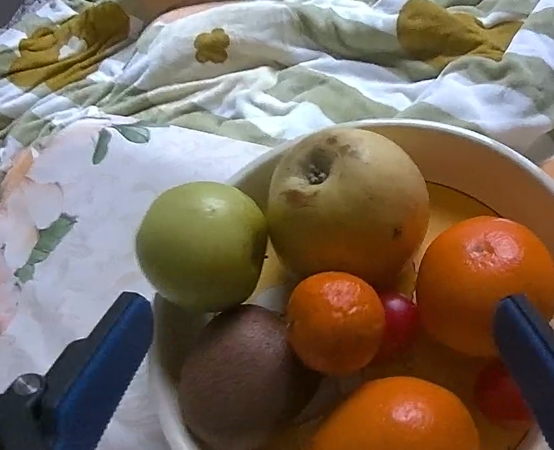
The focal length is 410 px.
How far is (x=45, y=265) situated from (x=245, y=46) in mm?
466

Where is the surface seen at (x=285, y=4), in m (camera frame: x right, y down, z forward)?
(0.007, -0.348, 0.582)

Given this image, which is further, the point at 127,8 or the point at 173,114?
the point at 127,8

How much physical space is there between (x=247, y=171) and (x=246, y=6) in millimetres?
530

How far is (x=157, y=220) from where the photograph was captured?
6.15 inches

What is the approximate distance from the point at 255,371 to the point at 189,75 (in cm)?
58.0

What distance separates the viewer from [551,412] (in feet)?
0.225

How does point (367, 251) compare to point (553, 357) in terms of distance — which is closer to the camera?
point (553, 357)

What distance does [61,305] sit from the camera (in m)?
0.245

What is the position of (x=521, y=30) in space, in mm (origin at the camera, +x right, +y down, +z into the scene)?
(317, -251, 418)

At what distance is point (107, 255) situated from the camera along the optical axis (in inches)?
9.97

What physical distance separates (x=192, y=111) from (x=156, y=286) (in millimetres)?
489

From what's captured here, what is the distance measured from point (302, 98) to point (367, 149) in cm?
40.0

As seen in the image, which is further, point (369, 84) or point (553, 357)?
point (369, 84)

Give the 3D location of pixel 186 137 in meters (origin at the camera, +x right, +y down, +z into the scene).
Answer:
(-0.070, -0.065, 0.301)

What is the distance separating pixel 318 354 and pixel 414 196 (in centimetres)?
7.0

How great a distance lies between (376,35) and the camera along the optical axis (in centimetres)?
52.3

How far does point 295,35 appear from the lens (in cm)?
57.6

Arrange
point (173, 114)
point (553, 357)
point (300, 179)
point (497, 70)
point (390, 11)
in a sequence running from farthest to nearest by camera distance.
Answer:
1. point (173, 114)
2. point (390, 11)
3. point (497, 70)
4. point (300, 179)
5. point (553, 357)

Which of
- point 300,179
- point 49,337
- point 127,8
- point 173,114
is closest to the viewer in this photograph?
point 300,179

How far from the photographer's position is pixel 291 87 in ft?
1.813

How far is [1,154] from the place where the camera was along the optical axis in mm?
731

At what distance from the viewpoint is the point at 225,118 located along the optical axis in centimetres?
57.1
